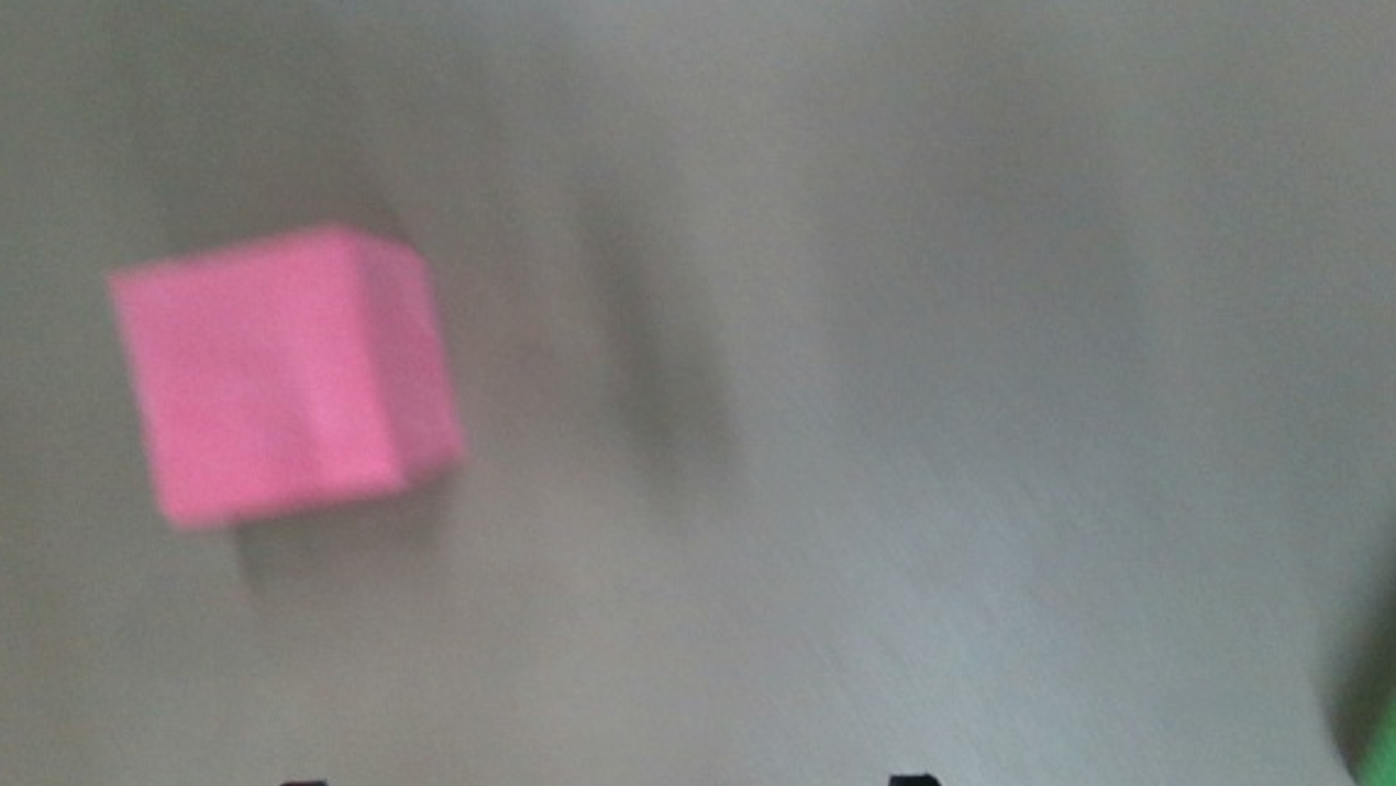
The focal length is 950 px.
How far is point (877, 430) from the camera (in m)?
0.276
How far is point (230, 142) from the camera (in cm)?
27.4
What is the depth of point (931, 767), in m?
0.285
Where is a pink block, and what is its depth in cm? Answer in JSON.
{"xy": [286, 357], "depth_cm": 21.8}
